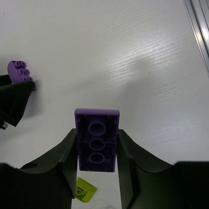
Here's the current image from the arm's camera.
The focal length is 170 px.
Along the camera's viewing axis, the curved purple lego at (20, 72) is 31 centimetres out.
Ranking the lime lego at (85, 190) and point (189, 114) by depth, the farther comes out as the lime lego at (85, 190).
Comparing how far the purple flat lego at (97, 139) and point (154, 19) are from the camera, the nearer is the purple flat lego at (97, 139).
